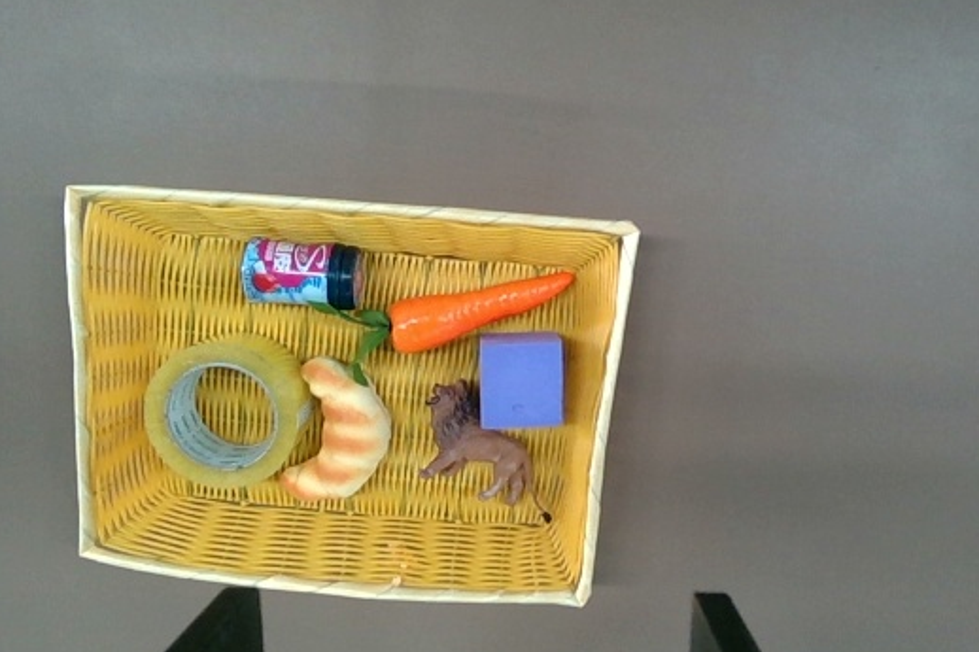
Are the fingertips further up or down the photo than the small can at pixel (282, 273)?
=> down
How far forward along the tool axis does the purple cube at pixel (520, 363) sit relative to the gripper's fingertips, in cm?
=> about 36.4 cm
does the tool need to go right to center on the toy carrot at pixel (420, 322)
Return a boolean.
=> false
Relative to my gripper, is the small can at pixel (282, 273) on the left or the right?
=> left
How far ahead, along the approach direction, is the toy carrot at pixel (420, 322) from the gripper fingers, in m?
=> about 0.384 m
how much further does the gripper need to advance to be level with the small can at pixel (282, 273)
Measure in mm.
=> about 364 mm
